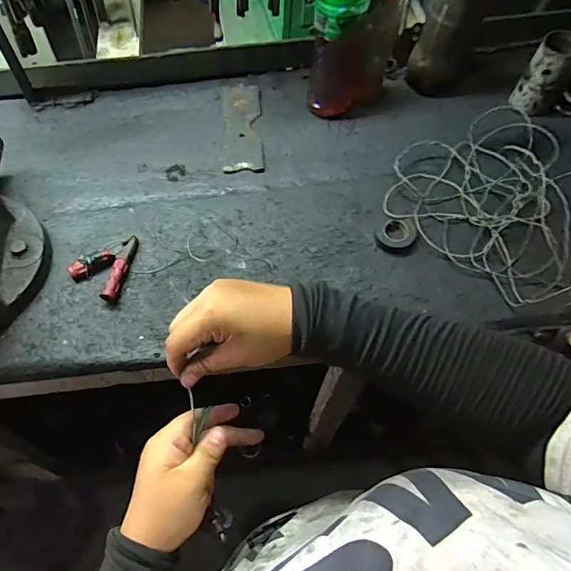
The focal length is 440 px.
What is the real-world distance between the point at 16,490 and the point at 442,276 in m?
1.32

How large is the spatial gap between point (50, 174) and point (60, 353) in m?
0.36

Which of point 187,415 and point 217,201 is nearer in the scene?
point 187,415

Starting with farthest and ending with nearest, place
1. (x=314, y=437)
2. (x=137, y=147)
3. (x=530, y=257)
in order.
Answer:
(x=314, y=437) > (x=137, y=147) > (x=530, y=257)

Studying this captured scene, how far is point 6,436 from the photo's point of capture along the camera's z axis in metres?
0.89

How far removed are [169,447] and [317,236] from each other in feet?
1.51

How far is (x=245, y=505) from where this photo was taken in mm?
1193

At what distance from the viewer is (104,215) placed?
714mm

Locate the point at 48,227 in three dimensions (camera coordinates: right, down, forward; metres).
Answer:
(-0.393, -0.094, 0.692)

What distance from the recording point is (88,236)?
0.69 m

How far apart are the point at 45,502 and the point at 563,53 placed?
1.61 meters

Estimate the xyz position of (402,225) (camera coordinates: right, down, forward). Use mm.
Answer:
(174, -88, 726)

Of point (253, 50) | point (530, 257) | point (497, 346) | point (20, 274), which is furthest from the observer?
point (253, 50)

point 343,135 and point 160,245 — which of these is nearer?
point 160,245

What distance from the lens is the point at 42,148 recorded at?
78.4 cm

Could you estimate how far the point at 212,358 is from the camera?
1.113ft

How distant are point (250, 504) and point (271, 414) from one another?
295 mm

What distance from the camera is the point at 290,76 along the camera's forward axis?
0.92m

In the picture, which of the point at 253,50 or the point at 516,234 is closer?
the point at 516,234

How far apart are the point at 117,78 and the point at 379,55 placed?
1.577 feet

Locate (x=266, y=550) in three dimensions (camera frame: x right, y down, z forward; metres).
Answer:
(-0.015, 0.195, 0.306)

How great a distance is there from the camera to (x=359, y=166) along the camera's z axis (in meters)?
0.80

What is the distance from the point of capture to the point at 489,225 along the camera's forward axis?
2.378ft
